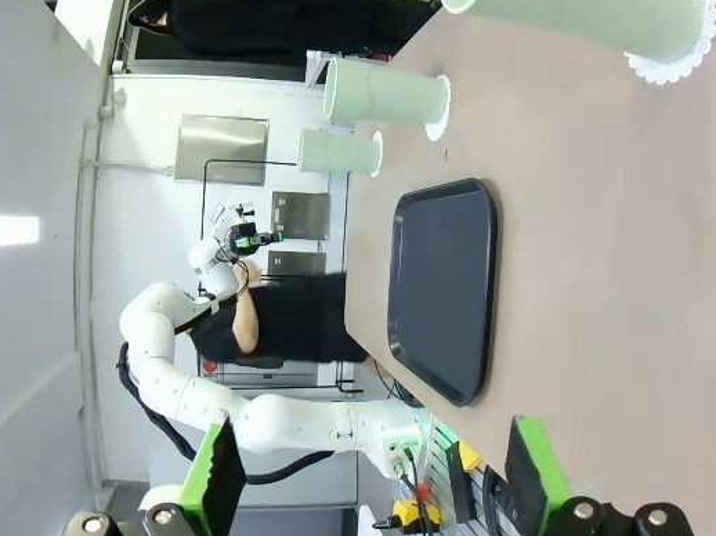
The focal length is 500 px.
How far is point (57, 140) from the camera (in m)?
2.97
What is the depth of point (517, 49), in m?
0.47
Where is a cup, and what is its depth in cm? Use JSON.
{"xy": [337, 154], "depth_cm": 94.3}
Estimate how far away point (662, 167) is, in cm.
29.0
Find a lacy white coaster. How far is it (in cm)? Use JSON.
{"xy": [657, 72], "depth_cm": 28.5}
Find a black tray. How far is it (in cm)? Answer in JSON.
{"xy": [441, 278], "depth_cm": 65.0}
